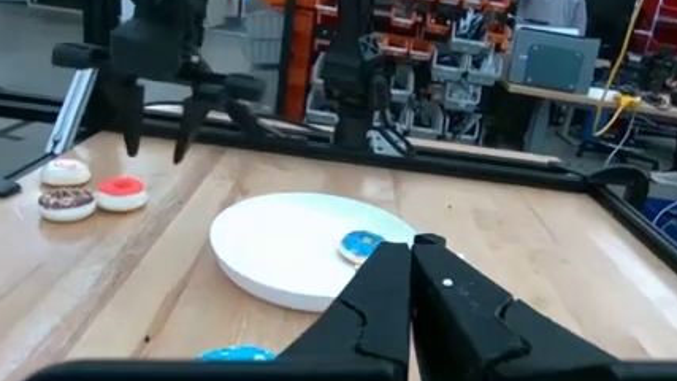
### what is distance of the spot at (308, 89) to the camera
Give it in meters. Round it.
Approx. 2.53 meters

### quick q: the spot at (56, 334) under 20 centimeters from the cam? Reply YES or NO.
NO

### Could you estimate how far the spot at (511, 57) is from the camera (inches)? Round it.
Approx. 83 inches

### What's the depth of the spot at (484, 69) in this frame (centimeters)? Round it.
Approx. 209 centimeters

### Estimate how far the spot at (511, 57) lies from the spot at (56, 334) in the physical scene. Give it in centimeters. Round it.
Approx. 209 centimeters

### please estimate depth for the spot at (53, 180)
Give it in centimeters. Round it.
Approx. 55 centimeters

